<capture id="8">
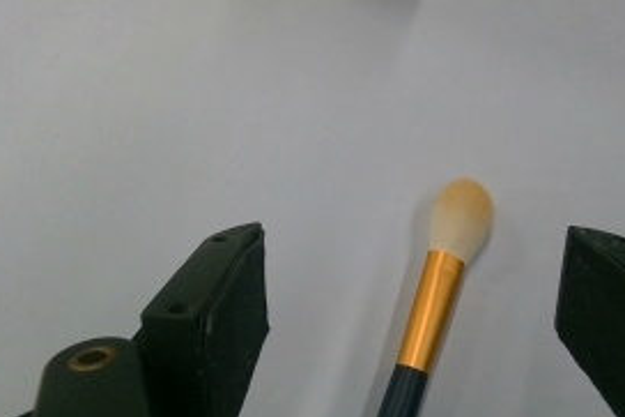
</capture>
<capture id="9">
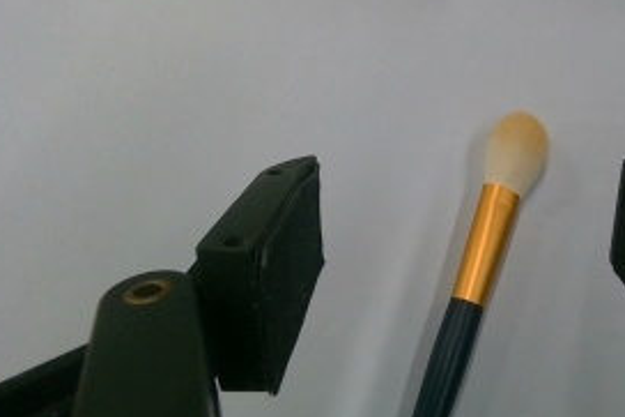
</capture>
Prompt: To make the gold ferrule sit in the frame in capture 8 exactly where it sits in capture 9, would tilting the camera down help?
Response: Yes

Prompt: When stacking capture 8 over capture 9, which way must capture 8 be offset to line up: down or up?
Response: Up

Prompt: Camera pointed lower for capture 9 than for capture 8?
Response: Yes

